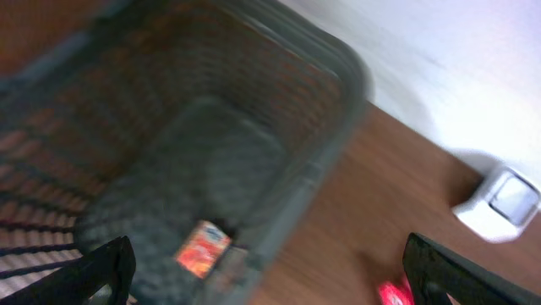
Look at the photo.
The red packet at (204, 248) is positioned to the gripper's left.
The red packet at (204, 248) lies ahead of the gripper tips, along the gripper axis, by 24.7 cm.
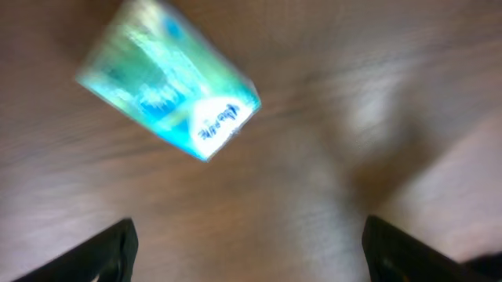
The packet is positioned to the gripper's left.
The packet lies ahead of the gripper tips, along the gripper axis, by 4.3 cm.
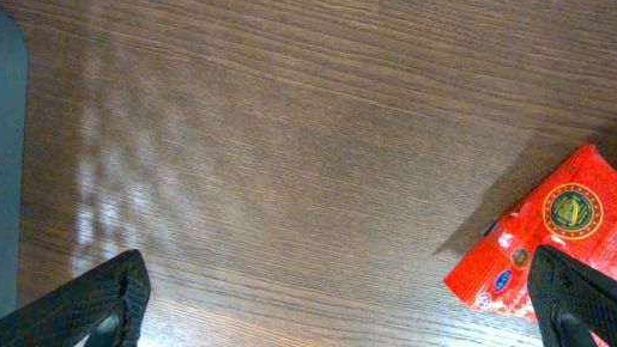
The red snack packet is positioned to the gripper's right.
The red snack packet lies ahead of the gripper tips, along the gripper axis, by 9.6 cm.
